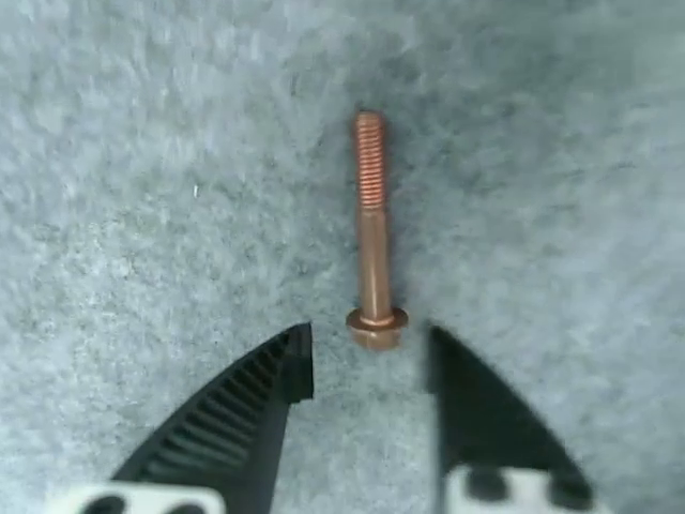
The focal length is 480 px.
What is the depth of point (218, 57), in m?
0.137
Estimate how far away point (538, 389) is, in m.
0.186
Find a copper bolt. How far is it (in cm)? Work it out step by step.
Location: (375, 323)
Endpoints: (377, 114), (377, 349)
Size in pixels = 349 - 114 = 235 px
True size ≈ 7.4 cm
Depth = focal length · true size / size in pixels = 480 · 7.4 / 235 = 15.1 cm
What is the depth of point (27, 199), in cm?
15.1
